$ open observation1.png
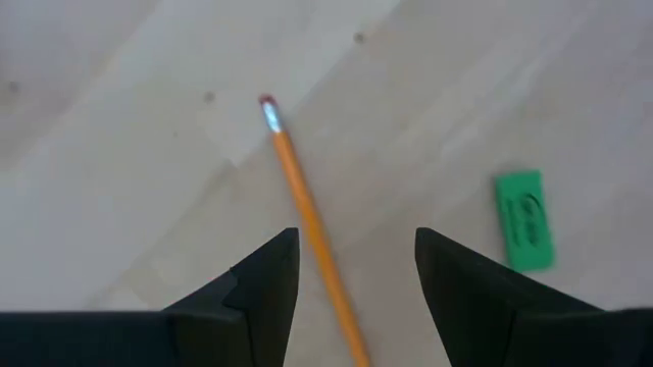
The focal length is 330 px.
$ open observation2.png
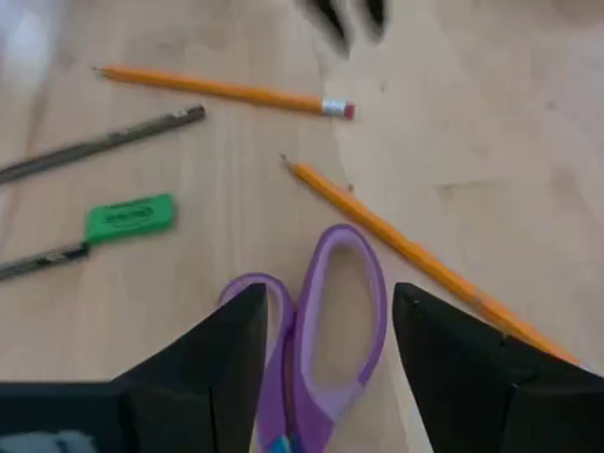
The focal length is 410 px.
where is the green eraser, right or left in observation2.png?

Left

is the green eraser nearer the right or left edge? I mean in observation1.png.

Right

